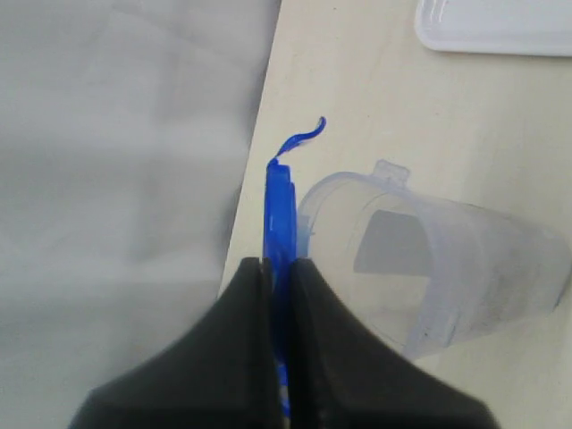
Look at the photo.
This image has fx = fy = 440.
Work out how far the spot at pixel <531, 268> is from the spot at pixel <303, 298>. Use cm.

17.0

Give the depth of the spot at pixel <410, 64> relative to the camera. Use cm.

36.4

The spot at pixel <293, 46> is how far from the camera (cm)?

47.8

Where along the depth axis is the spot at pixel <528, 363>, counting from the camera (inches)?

10.9

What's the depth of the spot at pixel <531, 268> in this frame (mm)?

219

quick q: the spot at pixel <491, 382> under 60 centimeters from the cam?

yes

